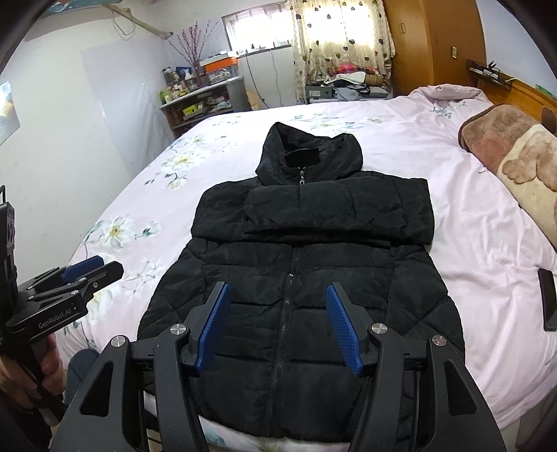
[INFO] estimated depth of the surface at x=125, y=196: 24 inches.
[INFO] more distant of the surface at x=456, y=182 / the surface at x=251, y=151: The surface at x=251, y=151.
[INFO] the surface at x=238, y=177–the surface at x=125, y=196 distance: 17 inches.
